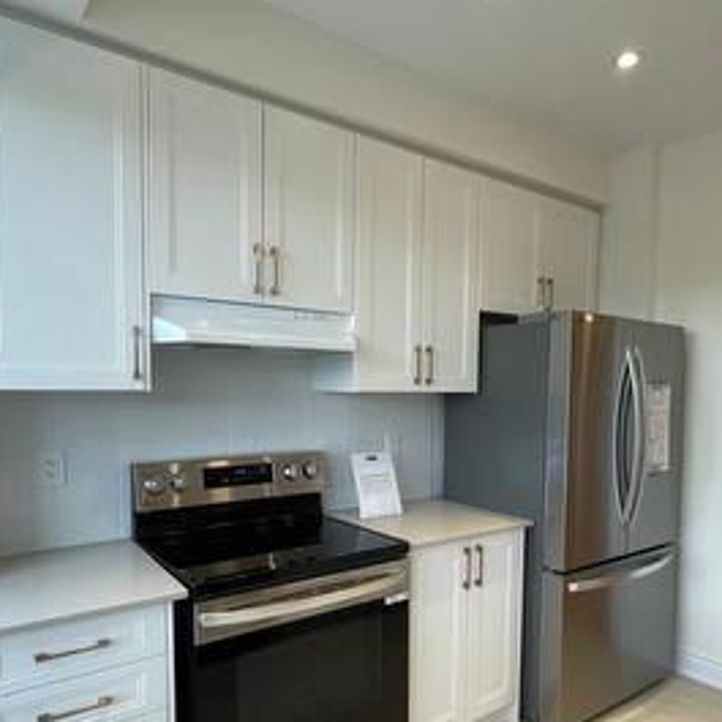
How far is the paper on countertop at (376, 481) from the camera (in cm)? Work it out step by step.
Opposite edges: (371, 451), (381, 517)
True size ≈ 28.2 cm
Size in pixels = sqrt((381 - 371)^2 + (517 - 451)^2) = 67 px
Focal length ≈ 610 px
Depth = focal length * true size / size in pixels = 610 * 28.2 / 67 = 256.7 cm
